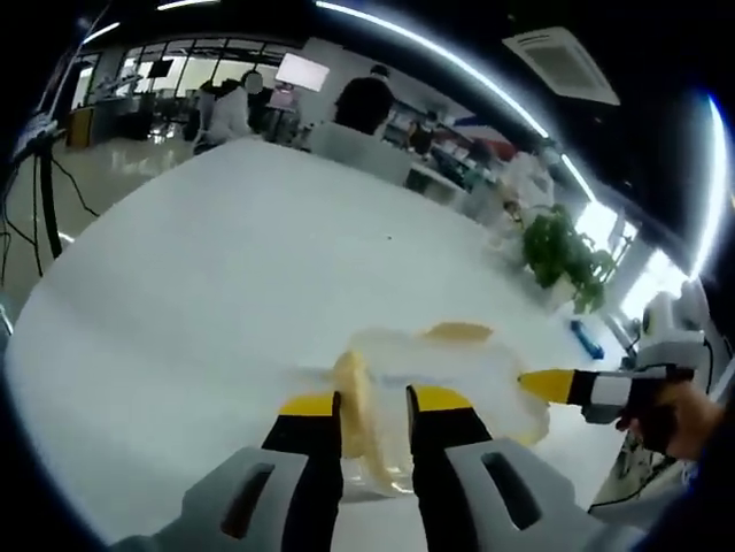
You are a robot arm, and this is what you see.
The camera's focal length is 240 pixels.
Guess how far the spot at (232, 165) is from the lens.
19.0 inches.
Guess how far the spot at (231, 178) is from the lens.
16.4 inches.
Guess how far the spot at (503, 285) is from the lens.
22.4 inches.
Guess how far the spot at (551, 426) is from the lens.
8.9 inches.
